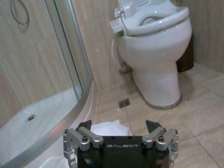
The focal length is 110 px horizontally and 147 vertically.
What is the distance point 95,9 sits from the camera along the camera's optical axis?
3.733 ft

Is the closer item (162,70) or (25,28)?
(162,70)

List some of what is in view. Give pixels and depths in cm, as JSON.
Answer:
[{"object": "floor drain", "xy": [123, 102], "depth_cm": 104.3}]

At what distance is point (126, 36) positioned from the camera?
790mm

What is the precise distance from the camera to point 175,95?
2.572ft

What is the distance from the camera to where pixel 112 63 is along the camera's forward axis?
4.205ft

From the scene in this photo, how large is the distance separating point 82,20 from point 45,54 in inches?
18.90

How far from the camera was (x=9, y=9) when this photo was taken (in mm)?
1079

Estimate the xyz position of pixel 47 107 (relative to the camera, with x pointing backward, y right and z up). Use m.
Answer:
(-1.224, -0.704, -0.169)

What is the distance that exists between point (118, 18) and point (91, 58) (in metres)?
0.47

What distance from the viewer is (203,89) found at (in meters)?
0.84

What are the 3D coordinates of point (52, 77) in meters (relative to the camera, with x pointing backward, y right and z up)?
(-1.267, -0.669, 0.078)

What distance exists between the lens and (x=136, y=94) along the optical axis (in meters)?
1.08

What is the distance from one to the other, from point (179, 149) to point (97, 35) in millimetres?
1027

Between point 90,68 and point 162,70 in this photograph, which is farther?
point 90,68

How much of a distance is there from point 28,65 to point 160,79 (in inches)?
51.60

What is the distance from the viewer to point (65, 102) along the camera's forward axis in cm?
116.2
